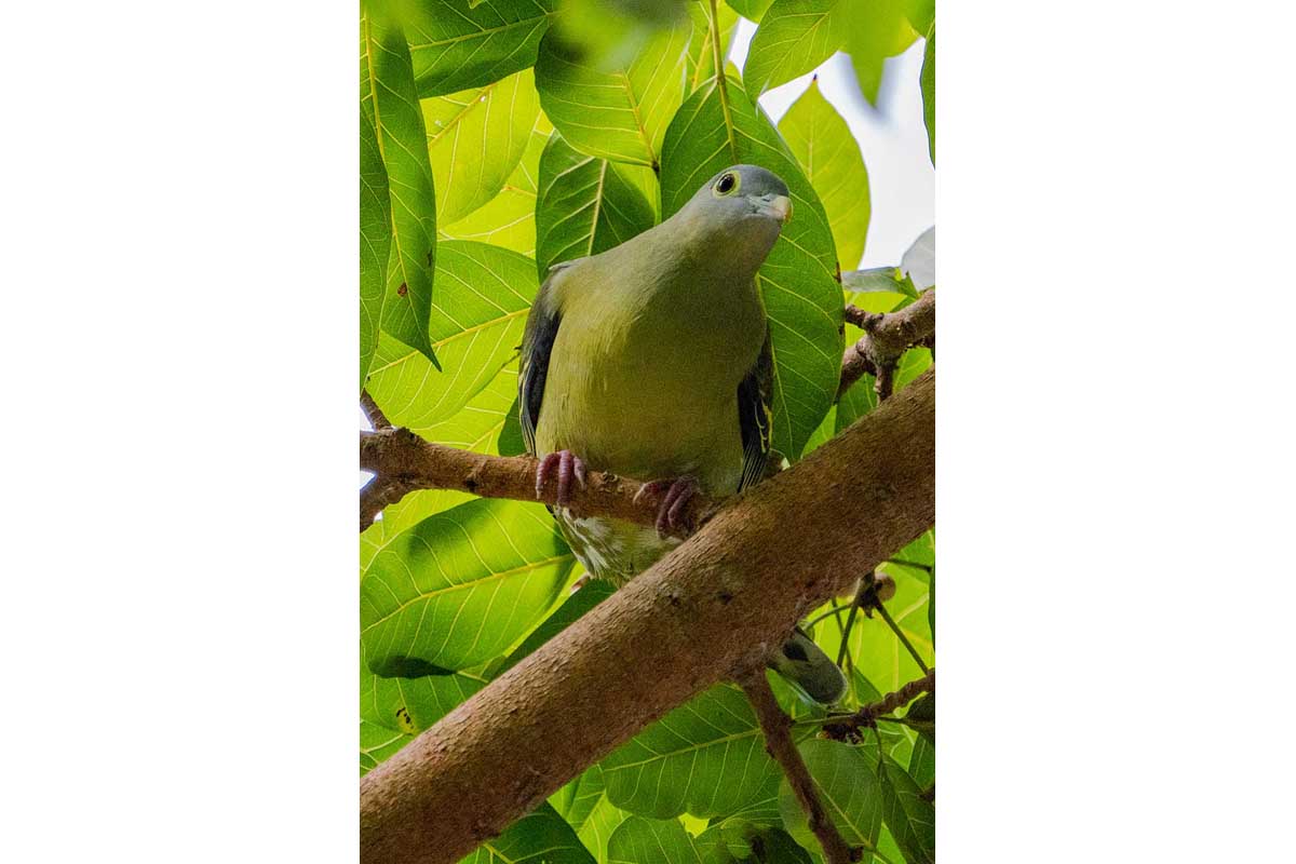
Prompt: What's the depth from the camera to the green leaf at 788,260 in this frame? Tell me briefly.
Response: Somewhere near 89.9 centimeters.

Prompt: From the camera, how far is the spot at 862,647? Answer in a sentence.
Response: I'd estimate 91.0 centimeters.

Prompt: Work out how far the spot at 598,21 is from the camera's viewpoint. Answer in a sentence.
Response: It's roughly 92.0 centimeters from the lens.

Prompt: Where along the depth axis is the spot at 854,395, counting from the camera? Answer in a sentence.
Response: I'd say 91.4 centimeters.

